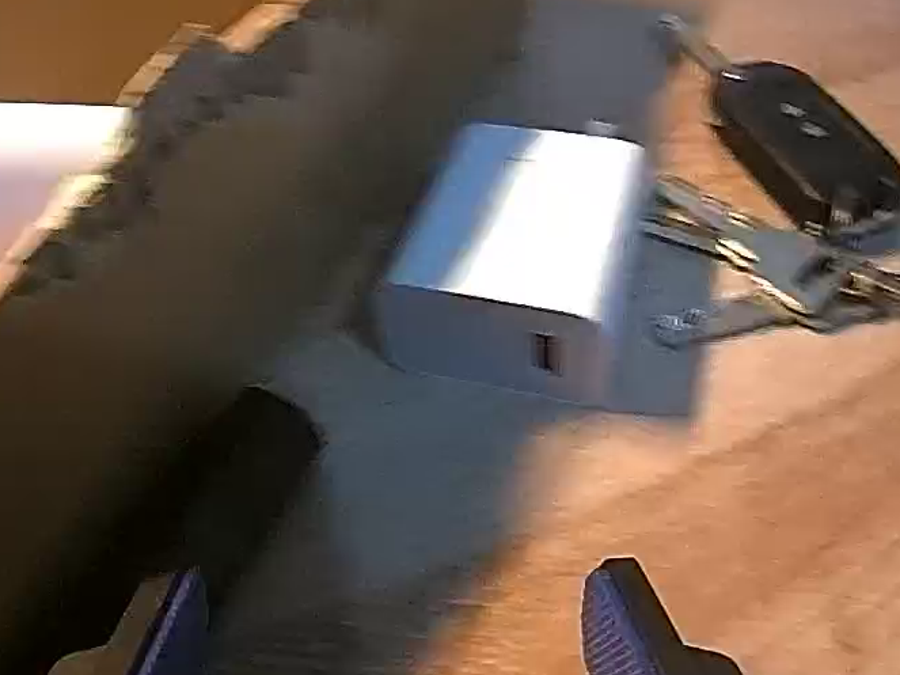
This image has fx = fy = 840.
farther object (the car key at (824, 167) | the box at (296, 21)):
the car key
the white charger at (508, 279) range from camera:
15.8 centimetres
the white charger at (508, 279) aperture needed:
4.5 centimetres
